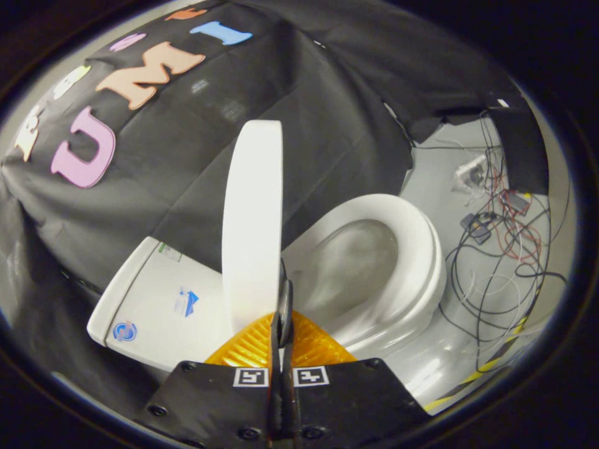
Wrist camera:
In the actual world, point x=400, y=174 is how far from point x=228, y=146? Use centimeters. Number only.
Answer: 76.8
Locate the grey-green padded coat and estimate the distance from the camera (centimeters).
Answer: not in the image
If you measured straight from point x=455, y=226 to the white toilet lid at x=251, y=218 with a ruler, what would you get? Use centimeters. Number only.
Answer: 66.0
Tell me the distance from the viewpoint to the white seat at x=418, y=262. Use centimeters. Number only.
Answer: 23.4
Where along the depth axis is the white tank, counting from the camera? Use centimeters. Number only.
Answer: 29.7
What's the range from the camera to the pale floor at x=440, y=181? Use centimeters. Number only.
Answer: 68.5
